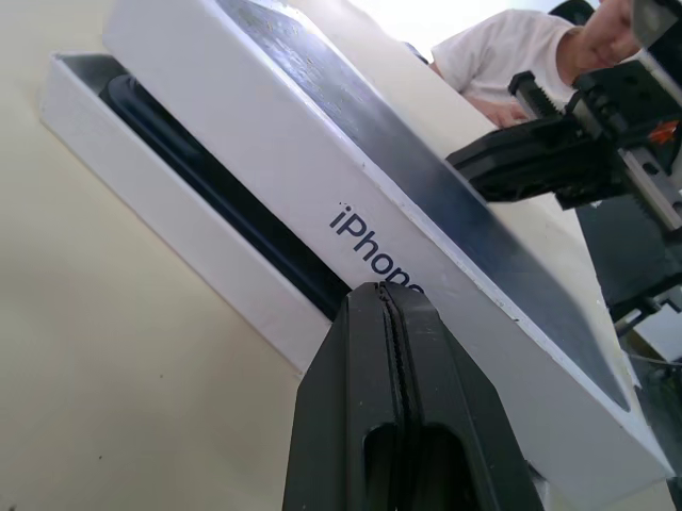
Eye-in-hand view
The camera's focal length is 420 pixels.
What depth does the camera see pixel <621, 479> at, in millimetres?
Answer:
105 mm
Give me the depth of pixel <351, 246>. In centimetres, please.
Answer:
10.2 cm
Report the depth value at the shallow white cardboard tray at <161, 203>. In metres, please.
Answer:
0.117 m
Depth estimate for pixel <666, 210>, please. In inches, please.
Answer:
6.1 in
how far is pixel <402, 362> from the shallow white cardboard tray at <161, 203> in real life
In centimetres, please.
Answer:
8.5 cm
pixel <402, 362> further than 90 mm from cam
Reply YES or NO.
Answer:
NO
